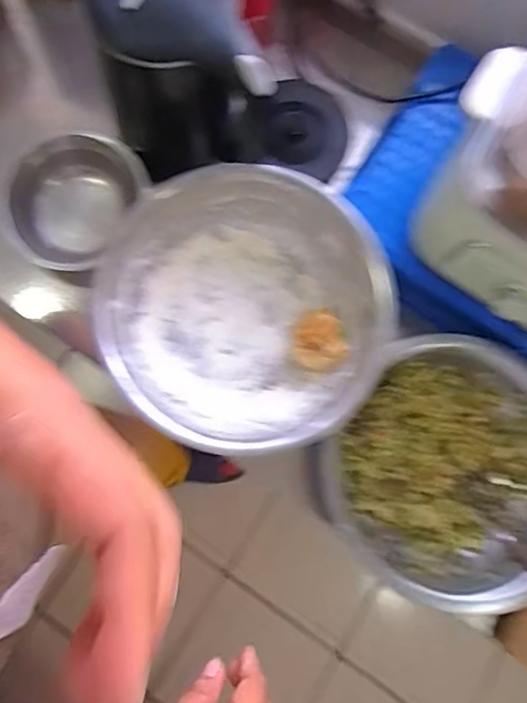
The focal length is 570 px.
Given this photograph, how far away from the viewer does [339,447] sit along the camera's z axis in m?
0.64

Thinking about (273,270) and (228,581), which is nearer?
(273,270)

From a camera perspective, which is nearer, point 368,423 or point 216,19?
point 216,19

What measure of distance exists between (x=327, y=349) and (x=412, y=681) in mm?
1113

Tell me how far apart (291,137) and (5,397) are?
60.3 centimetres

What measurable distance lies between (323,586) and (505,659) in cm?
42.3

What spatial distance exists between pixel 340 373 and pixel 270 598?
3.029 ft

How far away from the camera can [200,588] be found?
1.37 meters

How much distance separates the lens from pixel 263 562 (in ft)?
4.55

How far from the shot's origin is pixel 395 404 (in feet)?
2.09

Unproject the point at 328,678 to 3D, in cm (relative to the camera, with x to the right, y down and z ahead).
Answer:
(14.0, 73.6, 137.9)

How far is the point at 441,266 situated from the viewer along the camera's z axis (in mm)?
584

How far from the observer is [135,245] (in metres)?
0.60

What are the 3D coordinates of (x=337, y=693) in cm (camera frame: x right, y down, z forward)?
(16.0, 76.8, 138.3)

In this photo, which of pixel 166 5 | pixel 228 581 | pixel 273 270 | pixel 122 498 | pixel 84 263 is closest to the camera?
pixel 122 498

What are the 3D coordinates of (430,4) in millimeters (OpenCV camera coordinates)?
(202, -426, 682)

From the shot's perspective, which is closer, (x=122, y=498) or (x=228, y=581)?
(x=122, y=498)

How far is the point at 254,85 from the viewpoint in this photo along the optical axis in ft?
1.57

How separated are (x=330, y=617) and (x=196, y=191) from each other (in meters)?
1.14

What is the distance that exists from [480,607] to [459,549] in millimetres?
57

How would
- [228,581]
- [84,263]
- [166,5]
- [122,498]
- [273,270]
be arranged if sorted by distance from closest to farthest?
[122,498]
[166,5]
[84,263]
[273,270]
[228,581]

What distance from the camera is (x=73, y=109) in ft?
2.74

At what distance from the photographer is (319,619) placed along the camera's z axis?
1399 mm
